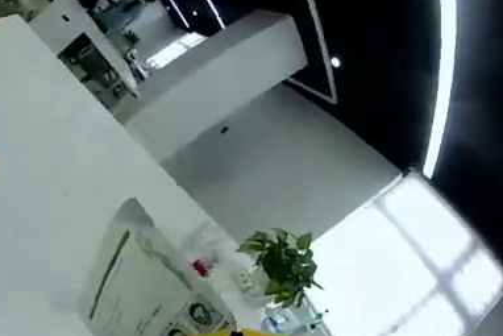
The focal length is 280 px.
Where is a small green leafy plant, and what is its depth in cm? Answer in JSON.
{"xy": [285, 254], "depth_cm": 110.7}
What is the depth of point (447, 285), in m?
1.941
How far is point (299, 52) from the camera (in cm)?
274.1
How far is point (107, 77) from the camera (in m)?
2.825
